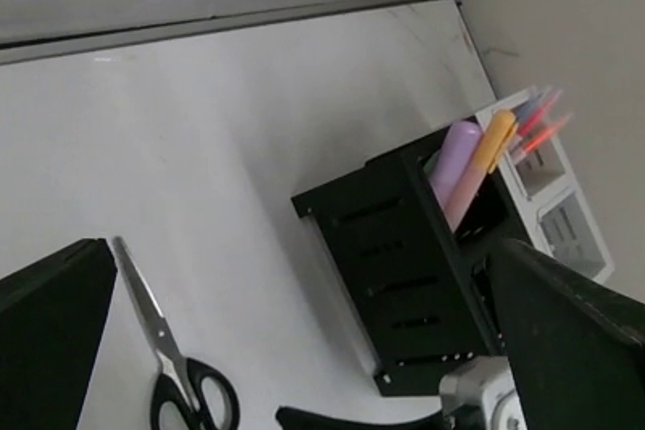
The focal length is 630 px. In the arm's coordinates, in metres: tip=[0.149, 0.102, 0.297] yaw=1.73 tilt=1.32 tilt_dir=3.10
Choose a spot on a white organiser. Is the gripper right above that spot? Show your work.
White organiser: at (544, 189)
Spot straight below the gripper: (9, 354)
Error right in the image ~ 0.374 m
Error up in the image ~ 0.148 m
Image right, in the arm's axes = (cos(yaw), sin(yaw)) = (cos(1.73), sin(1.73)) = (-0.159, 0.987)
Image up, in the arm's axes = (-sin(yaw), cos(yaw)) = (-0.987, -0.159)
Move = error right * image right + error up * image up = 0.374 * (-0.159, 0.987) + 0.148 * (-0.987, -0.159) = (-0.206, 0.346) m
New position = tip + move = (0.149, 0.102) + (-0.206, 0.346) = (-0.057, 0.448) m
Length of the move = sqrt((-0.206)**2 + 0.346**2) = 0.403 m
Lined up (within 0.02 m)? 0.403 >= 0.02, so no
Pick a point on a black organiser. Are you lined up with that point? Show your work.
Black organiser: at (415, 279)
Spot straight below the gripper: (9, 354)
Error right in the image ~ 0.249 m
Error up in the image ~ 0.060 m
Image right, in the arm's axes = (cos(yaw), sin(yaw)) = (cos(1.73), sin(1.73)) = (-0.159, 0.987)
Image up, in the arm's axes = (-sin(yaw), cos(yaw)) = (-0.987, -0.159)
Move = error right * image right + error up * image up = 0.249 * (-0.159, 0.987) + 0.060 * (-0.987, -0.159) = (-0.099, 0.236) m
New position = tip + move = (0.149, 0.102) + (-0.099, 0.236) = (0.050, 0.338) m
Length of the move = sqrt((-0.099)**2 + 0.236**2) = 0.256 m
Lined up (within 0.02 m)? 0.256 >= 0.02, so no
